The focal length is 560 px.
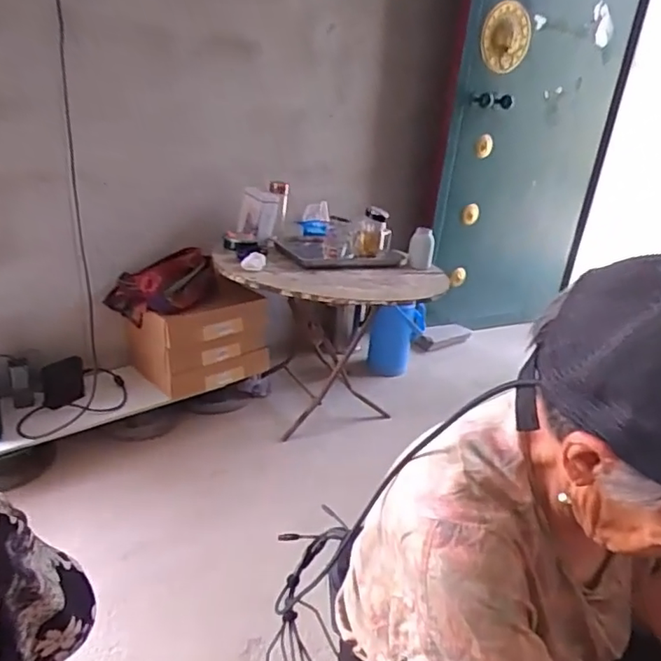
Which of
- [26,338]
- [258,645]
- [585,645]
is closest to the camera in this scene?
[585,645]

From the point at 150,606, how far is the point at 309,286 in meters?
0.83

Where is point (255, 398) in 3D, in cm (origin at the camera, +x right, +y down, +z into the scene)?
(-25.2, 22.8, 189.7)

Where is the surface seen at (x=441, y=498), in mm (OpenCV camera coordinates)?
(90, 136, 456)

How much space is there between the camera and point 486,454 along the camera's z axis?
479mm

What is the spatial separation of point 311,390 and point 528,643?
5.362 ft

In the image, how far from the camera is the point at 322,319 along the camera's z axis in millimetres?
1811

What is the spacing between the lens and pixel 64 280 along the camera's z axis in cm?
157.1

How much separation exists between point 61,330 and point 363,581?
50.17 inches

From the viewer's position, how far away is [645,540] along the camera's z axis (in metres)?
0.39

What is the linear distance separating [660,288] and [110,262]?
5.599ft

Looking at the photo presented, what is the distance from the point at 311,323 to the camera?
6.003 ft

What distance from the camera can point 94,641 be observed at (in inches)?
40.63

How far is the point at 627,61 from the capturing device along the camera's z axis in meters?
2.28

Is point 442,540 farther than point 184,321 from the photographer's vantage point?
No

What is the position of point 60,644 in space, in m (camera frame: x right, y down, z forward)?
(-0.151, 0.176, 0.314)

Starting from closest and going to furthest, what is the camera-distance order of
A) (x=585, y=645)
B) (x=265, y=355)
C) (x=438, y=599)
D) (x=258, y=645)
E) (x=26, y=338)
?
(x=438, y=599), (x=585, y=645), (x=258, y=645), (x=26, y=338), (x=265, y=355)

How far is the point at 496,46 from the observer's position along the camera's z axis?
204.8 cm

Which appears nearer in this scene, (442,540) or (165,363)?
(442,540)

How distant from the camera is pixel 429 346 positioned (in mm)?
2394

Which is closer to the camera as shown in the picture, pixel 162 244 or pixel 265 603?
pixel 265 603

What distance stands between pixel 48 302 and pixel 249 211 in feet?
2.16

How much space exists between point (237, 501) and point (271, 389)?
0.54 m
